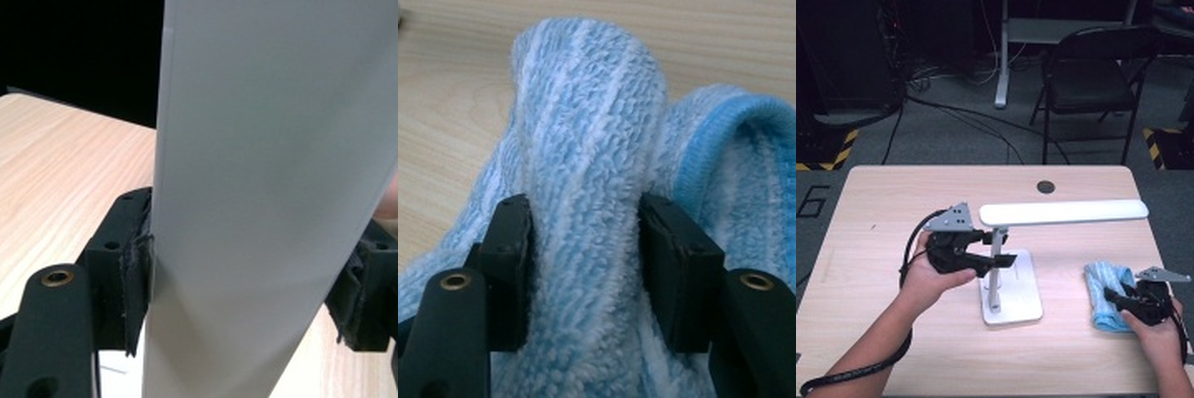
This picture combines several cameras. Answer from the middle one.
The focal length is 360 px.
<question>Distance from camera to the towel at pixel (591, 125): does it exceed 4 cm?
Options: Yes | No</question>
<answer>Yes</answer>
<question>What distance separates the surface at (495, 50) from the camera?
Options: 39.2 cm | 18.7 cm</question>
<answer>18.7 cm</answer>
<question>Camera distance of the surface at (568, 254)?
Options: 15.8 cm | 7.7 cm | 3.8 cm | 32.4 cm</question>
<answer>7.7 cm</answer>
